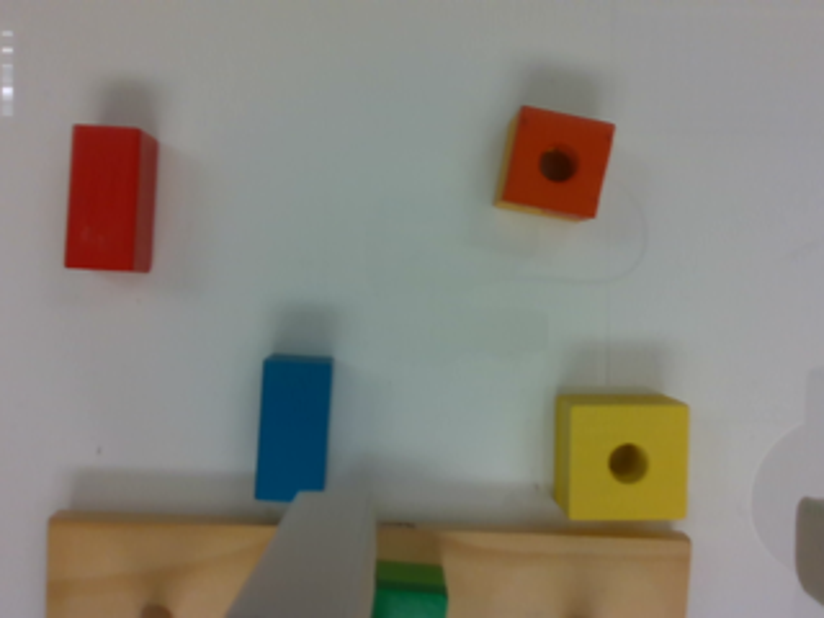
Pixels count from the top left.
Operator: If I tell someone standing where the camera is to look right of the blue block located at <297, 400> to find the red block located at <112, 158>, is that correct advice?
Robot: no
Operator: If a robot mixed up left and right and fetched what it thought was the right one of the blue block located at <297, 400> and the yellow block located at <621, 444> in this image, which would it bring, the yellow block located at <621, 444> or the blue block located at <297, 400>?
Robot: the blue block
Operator: Which side of the orange holed block located at <557, 158>, right or left from the camera's view, is nearer to the red block located at <112, 158> for a hand to reach in?
Robot: left
Operator: Going by the picture, should the orange holed block located at <557, 158> be shifted left or right to make it more off-centre?
Robot: right
